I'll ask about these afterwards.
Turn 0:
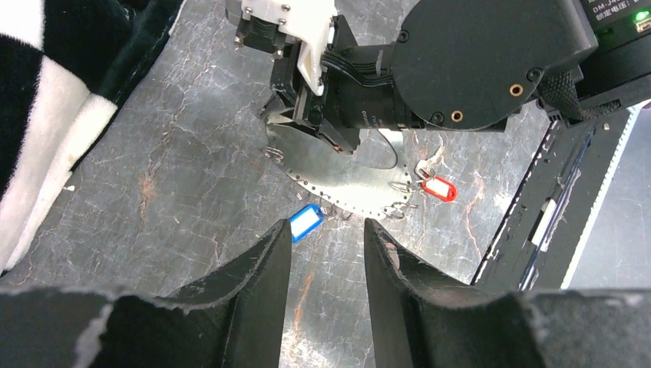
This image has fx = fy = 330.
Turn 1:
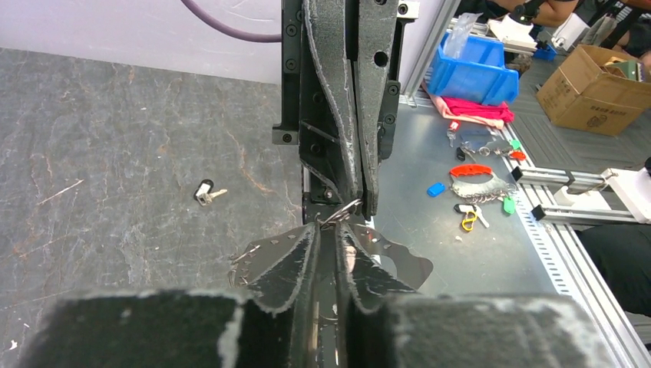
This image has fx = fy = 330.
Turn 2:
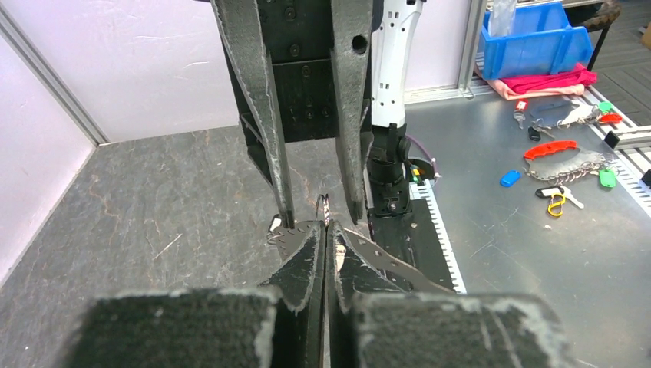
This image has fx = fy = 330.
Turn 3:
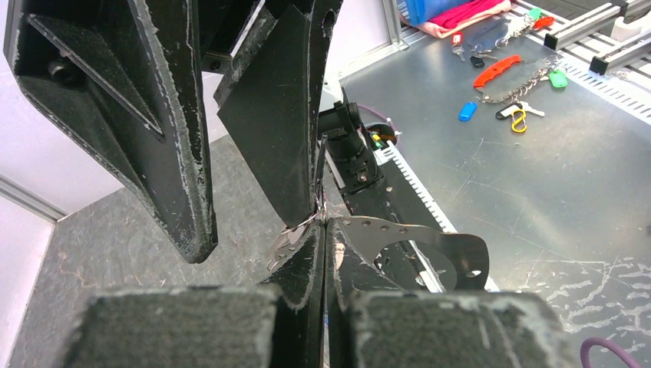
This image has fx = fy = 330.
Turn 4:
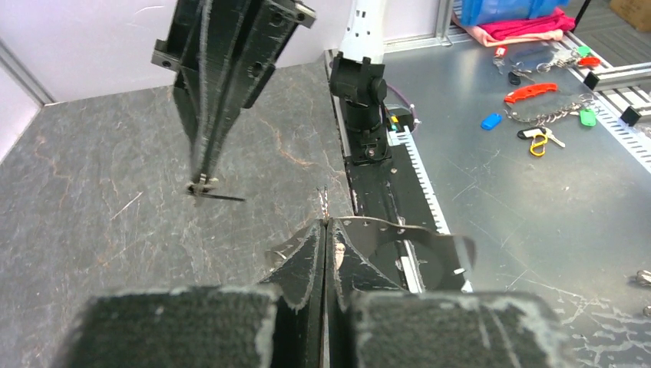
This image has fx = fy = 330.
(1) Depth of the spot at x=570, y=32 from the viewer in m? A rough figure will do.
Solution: about 0.79 m
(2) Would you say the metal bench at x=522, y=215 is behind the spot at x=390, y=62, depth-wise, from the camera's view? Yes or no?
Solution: no
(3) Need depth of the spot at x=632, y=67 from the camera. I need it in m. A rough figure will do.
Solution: about 0.65 m
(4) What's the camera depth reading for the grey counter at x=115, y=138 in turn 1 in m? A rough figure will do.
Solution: about 0.62 m
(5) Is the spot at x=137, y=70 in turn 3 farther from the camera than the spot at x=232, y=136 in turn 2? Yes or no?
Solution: no
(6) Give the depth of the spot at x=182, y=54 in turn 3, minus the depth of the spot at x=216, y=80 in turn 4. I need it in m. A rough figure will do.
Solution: -0.12 m
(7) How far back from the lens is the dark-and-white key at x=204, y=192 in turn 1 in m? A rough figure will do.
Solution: about 0.58 m
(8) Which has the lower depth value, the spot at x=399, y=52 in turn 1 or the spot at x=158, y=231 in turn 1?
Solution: the spot at x=399, y=52 in turn 1
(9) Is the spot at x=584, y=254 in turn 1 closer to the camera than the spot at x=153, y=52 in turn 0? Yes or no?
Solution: no
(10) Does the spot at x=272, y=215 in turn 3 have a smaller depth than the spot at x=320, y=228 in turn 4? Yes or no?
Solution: no
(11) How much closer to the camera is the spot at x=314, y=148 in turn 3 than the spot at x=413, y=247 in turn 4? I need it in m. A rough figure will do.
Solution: 0.34 m
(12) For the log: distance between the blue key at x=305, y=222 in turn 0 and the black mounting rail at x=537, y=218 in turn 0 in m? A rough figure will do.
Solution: about 0.31 m
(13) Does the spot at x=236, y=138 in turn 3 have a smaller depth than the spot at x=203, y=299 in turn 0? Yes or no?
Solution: no
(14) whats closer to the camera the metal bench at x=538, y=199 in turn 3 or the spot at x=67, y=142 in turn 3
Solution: the metal bench at x=538, y=199 in turn 3
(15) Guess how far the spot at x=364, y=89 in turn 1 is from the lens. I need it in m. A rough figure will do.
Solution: about 0.16 m
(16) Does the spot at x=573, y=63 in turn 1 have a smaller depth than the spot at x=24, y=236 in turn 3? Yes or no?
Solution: no
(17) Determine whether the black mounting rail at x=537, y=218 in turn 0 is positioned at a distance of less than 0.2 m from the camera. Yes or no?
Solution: no
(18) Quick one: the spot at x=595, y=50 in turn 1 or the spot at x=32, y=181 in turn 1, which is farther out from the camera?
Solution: the spot at x=595, y=50 in turn 1
